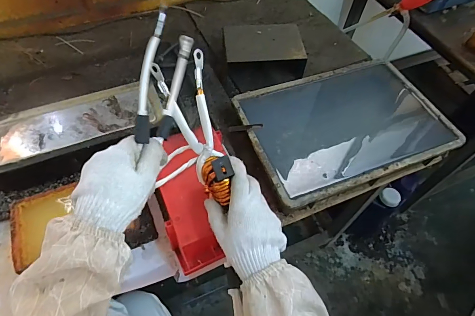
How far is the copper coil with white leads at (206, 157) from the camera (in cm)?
41.7
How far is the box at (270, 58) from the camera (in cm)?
86.9
